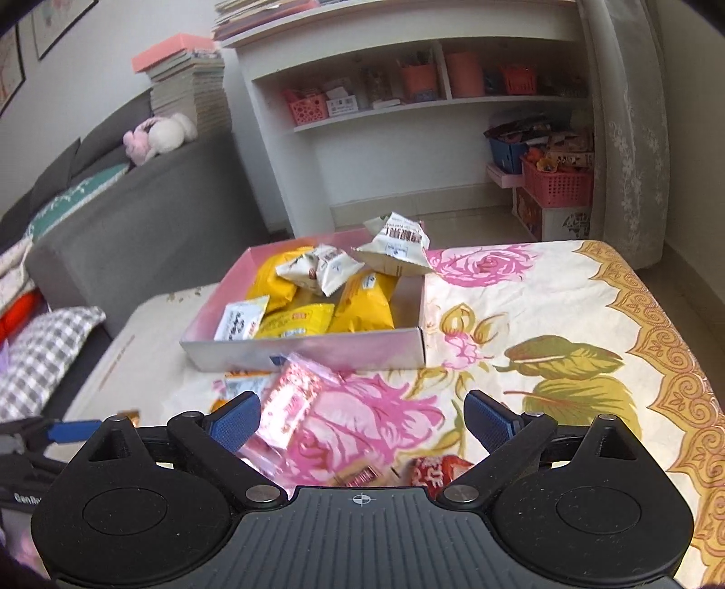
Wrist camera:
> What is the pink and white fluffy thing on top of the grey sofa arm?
It is a soft toy.
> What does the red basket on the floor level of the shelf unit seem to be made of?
Plastic.
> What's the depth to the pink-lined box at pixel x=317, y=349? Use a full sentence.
In this image, the depth of the pink-lined box at pixel x=317, y=349 is roughly 29cm.
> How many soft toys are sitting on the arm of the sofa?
There is one soft toy on the sofa arm.
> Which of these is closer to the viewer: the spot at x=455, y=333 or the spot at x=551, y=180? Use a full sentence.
Of the spot at x=551, y=180 and the spot at x=455, y=333, the one nearer the lens is the spot at x=455, y=333.
